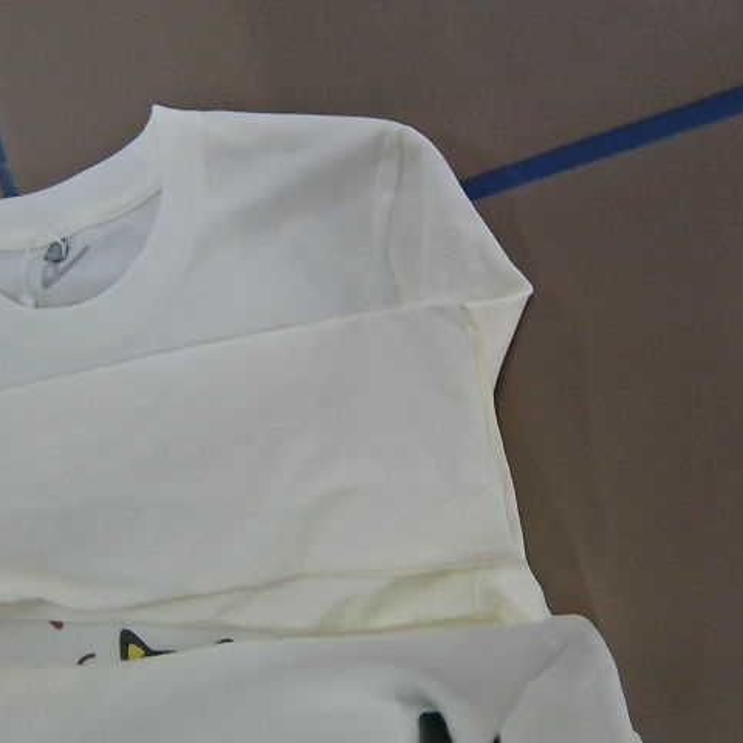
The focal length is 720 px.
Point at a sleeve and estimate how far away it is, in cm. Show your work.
Location: (448, 259)
Edge pixels: (399, 286), (486, 227)
Size in the image = √((486 - 399)² + (286 - 227)²) = 105 px
Physical size ≈ 4.8 cm
Distance from the camera = focal length × physical size / size in the image = 720 × 4.8 / 105 = 32.9 cm
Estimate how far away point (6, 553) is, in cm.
43.0
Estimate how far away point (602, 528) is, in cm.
32.0
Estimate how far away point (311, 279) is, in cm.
34.4
